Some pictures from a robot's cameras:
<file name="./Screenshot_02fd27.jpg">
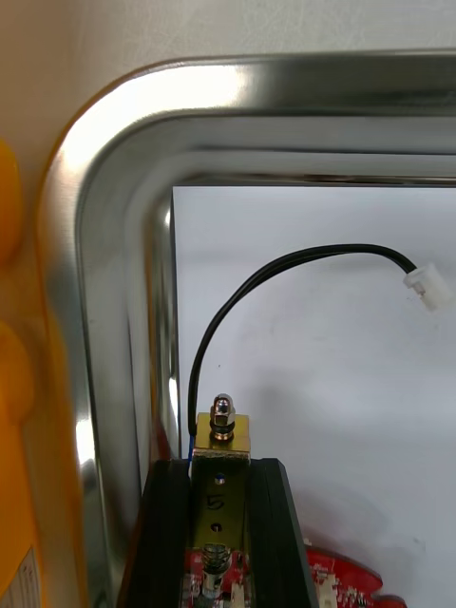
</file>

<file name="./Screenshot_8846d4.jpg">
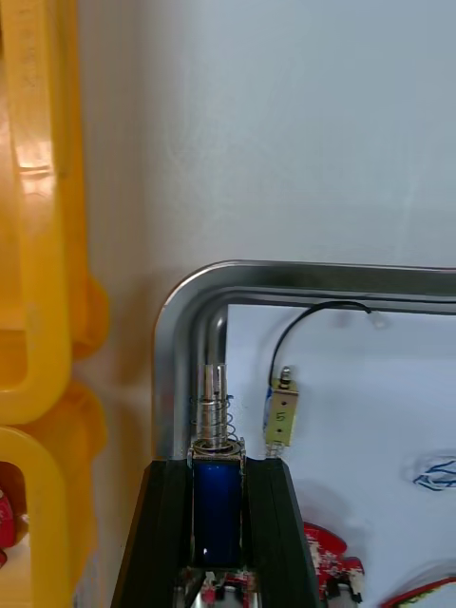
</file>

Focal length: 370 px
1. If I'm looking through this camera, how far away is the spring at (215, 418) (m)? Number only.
0.102
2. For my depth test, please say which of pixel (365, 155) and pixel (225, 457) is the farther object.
pixel (365, 155)
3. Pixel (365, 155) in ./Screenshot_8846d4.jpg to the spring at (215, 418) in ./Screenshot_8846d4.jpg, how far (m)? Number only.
0.149
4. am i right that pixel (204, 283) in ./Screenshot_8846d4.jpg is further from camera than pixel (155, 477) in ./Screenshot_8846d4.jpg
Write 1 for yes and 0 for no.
1
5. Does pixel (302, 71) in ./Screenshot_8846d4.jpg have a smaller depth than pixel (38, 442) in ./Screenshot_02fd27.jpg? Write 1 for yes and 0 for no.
0
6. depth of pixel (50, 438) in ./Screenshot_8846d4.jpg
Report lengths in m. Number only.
0.151
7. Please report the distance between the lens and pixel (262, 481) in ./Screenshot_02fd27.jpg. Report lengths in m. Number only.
0.091
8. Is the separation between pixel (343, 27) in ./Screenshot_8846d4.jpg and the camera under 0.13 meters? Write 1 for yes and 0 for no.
0
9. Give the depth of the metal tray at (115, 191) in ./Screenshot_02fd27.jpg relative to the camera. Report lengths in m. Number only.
0.093
